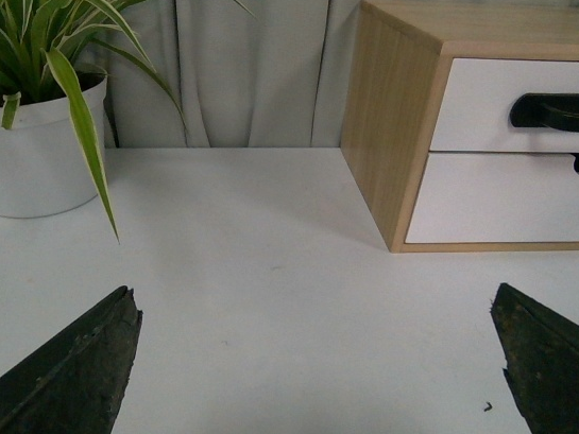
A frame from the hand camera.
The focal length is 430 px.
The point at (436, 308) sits 37.7 cm from the camera.
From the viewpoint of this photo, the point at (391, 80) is 42.6 cm away.
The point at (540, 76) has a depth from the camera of 34.0 cm.
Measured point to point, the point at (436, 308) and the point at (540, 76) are 20.5 cm apart.
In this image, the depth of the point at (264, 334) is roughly 34.0 cm.
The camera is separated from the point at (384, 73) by 44.7 cm.
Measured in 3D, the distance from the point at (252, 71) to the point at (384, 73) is 19.1 cm.
